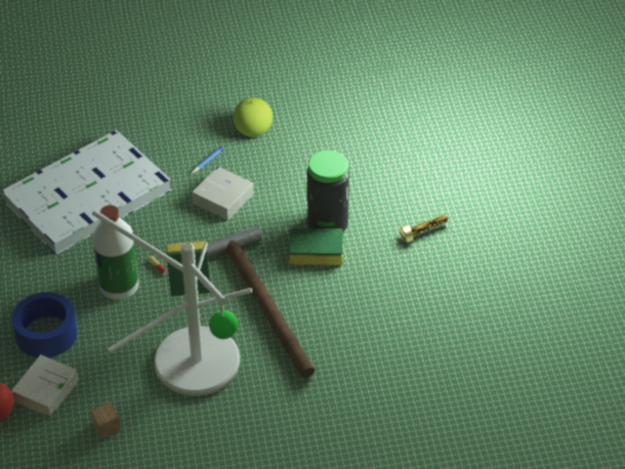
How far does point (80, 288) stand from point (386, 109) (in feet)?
2.295

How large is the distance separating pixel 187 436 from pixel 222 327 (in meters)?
0.264

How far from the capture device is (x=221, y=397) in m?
2.579

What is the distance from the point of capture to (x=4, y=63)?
10.311ft

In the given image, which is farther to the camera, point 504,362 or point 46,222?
point 46,222

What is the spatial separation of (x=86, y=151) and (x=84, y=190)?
0.323ft

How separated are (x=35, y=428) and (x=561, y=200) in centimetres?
101.4

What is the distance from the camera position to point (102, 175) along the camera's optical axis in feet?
9.476

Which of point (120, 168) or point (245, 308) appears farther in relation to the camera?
point (120, 168)

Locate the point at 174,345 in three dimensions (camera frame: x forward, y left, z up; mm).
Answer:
(2634, 226, -181)

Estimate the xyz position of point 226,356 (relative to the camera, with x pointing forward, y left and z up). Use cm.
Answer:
(261.9, 14.1, -19.8)

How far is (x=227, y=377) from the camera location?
8.491ft

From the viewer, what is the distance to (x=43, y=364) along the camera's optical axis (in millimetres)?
2589

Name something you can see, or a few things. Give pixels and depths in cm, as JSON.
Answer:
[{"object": "bottle", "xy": [114, 257], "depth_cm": 264.6}]

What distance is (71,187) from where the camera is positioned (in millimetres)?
2868

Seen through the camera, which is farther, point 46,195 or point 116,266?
point 46,195

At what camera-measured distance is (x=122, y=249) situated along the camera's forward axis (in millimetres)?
2640

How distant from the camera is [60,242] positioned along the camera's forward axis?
278.4 cm
